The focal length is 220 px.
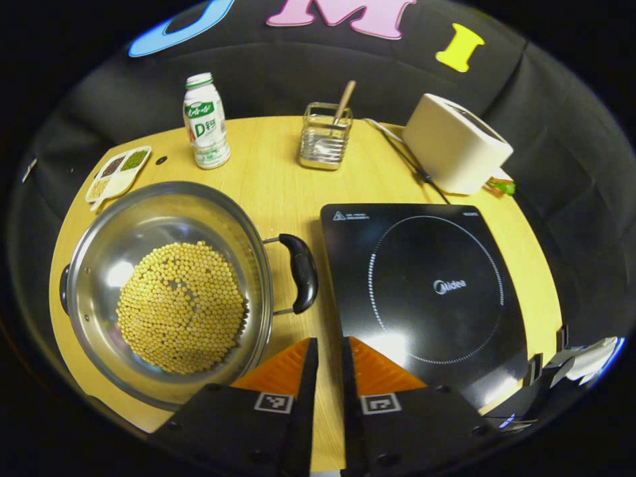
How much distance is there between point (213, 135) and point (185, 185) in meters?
0.133

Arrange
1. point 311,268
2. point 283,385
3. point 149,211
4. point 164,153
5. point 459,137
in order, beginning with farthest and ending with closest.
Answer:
point 164,153 > point 459,137 > point 149,211 > point 311,268 > point 283,385

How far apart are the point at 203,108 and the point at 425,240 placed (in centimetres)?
36.2

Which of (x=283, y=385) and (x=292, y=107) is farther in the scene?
(x=292, y=107)

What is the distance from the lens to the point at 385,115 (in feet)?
1.695

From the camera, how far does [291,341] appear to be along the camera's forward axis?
203mm

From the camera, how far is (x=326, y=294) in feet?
0.768

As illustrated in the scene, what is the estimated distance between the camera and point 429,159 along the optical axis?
35.2 cm

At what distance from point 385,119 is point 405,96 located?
0.358 ft

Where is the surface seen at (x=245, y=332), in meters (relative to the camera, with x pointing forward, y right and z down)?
(0.201, -0.079, 0.114)

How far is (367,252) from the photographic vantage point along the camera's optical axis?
213 mm

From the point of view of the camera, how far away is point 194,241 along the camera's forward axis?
0.250 m

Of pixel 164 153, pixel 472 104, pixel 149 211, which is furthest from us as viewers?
pixel 472 104

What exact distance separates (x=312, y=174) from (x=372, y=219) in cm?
16.1

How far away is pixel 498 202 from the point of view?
36.5cm

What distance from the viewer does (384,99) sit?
1.544ft

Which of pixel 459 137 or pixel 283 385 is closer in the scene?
pixel 283 385

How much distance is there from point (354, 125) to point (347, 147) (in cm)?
13.0

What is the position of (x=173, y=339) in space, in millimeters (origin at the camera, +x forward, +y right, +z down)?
(182, -171, 131)

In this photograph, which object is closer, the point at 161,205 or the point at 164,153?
the point at 161,205

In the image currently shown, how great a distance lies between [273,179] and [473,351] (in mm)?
388

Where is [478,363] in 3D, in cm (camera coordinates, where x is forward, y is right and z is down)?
(14.9, 17.7, 15.8)

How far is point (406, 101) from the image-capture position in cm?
46.2
